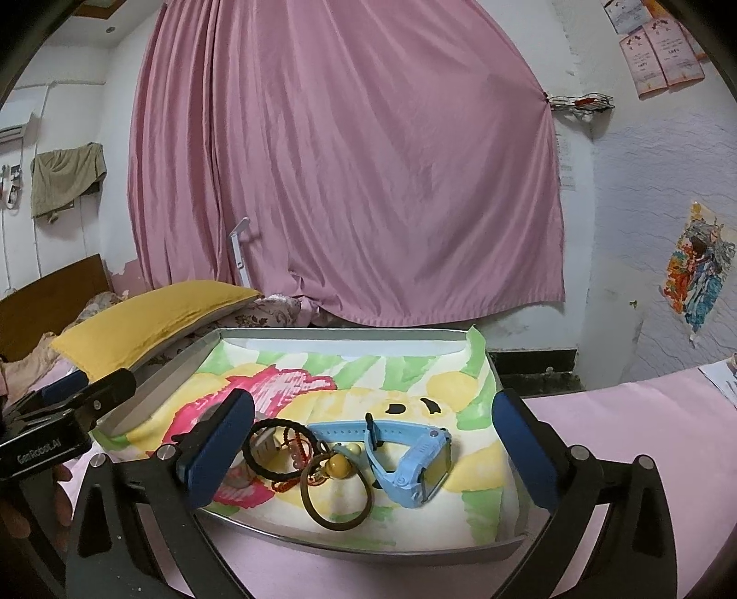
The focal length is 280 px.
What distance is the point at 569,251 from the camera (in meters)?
1.068

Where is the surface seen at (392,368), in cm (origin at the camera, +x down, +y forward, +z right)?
(6.3, 30.6, 2.4)

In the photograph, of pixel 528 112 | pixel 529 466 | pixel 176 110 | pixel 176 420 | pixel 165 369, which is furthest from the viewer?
pixel 176 110

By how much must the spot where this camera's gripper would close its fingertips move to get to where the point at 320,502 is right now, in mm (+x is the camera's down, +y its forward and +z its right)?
(90, 24, -34)

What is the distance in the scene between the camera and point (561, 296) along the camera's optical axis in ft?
3.663

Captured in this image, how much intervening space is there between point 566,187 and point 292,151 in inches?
49.59

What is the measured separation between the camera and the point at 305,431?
0.627ft

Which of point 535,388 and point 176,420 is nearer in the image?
point 176,420

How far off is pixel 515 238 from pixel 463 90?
67.7 centimetres

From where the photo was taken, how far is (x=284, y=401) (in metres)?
0.259

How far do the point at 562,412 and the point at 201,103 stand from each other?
70.14 inches

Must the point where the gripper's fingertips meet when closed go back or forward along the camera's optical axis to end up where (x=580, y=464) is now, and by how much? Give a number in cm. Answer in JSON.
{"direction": "back", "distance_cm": 7.5}

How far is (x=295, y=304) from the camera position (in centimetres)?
108.2

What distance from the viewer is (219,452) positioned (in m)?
0.075

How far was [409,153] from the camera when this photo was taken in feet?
3.356

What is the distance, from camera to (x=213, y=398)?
0.262 metres

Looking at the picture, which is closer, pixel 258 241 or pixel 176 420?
pixel 176 420

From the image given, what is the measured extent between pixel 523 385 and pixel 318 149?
152.8cm

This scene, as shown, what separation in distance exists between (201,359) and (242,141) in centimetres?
127.8

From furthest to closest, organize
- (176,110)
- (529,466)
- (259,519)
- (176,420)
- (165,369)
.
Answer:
(176,110) → (165,369) → (176,420) → (259,519) → (529,466)

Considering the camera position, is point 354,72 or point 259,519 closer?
point 259,519

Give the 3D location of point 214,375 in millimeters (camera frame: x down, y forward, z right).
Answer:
(80, 306, -193)

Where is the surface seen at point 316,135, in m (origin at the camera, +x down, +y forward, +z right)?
(-0.777, 1.066, -0.240)

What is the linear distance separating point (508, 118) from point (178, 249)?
1.859m

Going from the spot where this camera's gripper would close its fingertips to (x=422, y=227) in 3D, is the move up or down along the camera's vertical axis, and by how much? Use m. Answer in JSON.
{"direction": "up", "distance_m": 0.386}

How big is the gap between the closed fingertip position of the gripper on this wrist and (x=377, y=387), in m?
0.151

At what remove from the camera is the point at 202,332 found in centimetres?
66.4
